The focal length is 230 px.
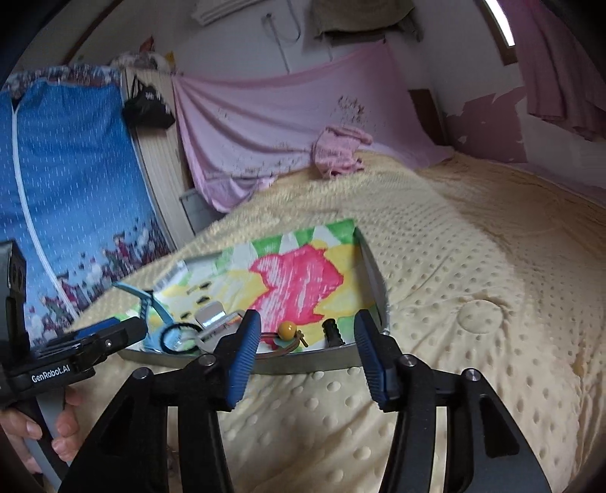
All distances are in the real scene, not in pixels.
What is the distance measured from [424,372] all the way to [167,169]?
1663 millimetres

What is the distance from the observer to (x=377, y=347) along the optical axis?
0.086m

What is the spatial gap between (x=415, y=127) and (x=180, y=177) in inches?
65.75

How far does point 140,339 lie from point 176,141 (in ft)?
5.660

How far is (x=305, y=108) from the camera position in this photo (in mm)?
1389

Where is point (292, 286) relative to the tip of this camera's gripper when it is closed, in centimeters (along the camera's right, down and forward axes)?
(-1.7, 0.5, 18.5)

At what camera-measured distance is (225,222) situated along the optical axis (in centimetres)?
72.2

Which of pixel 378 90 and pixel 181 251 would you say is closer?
pixel 181 251

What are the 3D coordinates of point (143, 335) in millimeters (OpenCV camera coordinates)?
(-119, 59, 135)

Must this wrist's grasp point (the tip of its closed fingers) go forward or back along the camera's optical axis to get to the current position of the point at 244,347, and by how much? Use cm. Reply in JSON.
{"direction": "back", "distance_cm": 4.1}

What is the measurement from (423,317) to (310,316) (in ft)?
0.389

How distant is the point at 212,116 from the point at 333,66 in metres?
0.955

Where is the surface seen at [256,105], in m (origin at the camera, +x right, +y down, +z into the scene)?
(-0.344, -1.073, 1.397)

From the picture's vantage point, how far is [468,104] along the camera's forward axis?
891 mm

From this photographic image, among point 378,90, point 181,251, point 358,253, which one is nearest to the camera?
point 358,253

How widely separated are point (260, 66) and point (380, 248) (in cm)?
178.6

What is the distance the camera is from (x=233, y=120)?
55.27 inches

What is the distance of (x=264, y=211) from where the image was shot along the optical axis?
73.1 cm

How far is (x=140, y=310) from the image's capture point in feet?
0.733

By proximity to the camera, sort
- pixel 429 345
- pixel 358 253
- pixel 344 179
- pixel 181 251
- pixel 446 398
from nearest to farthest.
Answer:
pixel 446 398 → pixel 429 345 → pixel 358 253 → pixel 181 251 → pixel 344 179

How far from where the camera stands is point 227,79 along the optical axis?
134.8cm

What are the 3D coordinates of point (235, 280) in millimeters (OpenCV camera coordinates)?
(-111, 40, 363)

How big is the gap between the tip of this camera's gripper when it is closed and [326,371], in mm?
74

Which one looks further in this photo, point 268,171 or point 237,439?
point 268,171

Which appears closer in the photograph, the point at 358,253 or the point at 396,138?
the point at 358,253

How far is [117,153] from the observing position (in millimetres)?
820

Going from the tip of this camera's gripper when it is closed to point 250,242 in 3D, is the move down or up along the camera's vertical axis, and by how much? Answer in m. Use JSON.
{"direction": "up", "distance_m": 0.060}
